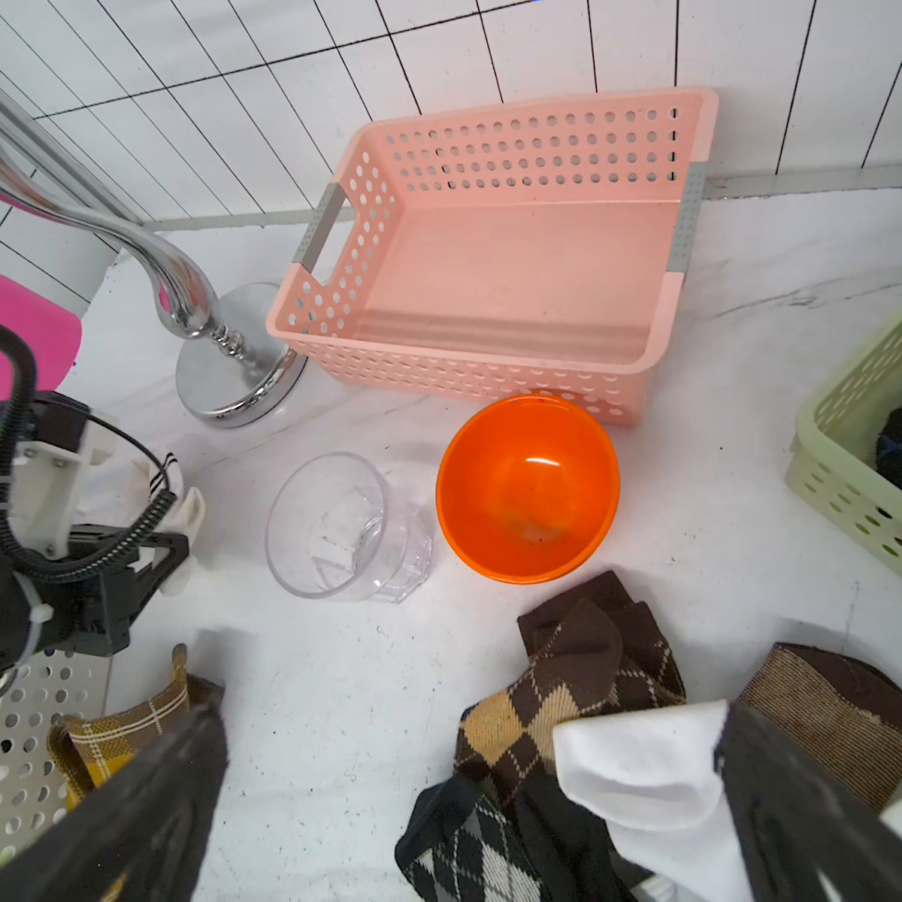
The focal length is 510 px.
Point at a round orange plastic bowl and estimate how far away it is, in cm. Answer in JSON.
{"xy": [528, 483], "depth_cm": 34.2}
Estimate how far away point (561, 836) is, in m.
0.249
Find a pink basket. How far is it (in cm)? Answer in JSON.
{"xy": [508, 276], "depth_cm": 43.7}
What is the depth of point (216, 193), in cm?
62.6
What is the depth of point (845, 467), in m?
0.225
